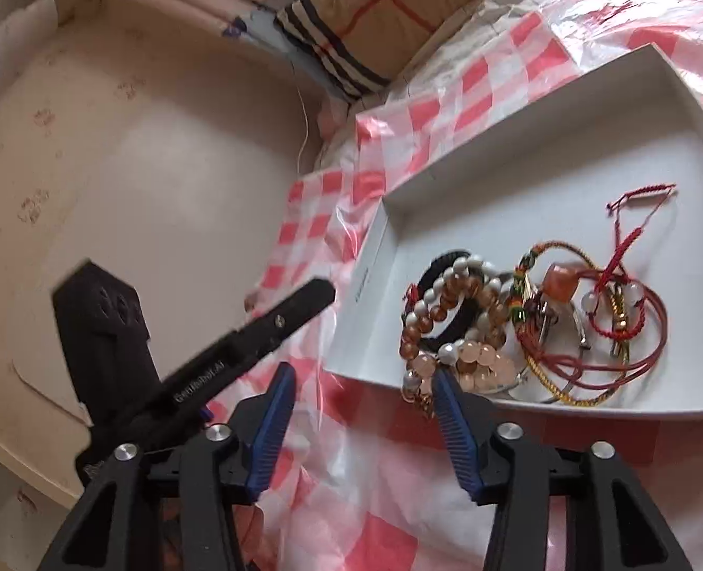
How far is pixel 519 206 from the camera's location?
0.190m

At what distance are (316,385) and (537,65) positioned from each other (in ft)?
1.352

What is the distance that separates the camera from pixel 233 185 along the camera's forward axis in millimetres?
916

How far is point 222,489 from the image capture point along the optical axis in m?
0.062

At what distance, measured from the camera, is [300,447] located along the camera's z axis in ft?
0.976

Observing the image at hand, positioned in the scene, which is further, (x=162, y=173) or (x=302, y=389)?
(x=162, y=173)

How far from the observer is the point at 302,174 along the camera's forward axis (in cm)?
103.4

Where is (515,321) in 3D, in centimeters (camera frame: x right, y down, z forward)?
(7.9, 1.7, 14.1)

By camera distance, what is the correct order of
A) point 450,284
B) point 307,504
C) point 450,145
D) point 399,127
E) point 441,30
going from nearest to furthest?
1. point 450,284
2. point 307,504
3. point 450,145
4. point 399,127
5. point 441,30

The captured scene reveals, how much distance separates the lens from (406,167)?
452 mm

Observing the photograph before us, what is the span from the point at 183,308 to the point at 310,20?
85.2cm

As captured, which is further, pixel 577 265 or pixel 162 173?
pixel 162 173

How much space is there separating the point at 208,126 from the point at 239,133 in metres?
0.111

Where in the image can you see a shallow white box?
[556,174]

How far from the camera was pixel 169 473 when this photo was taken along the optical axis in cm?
6.7

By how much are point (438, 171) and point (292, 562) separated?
0.330m

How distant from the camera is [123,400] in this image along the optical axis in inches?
4.58

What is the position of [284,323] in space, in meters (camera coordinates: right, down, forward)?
(-0.034, 0.020, 0.164)
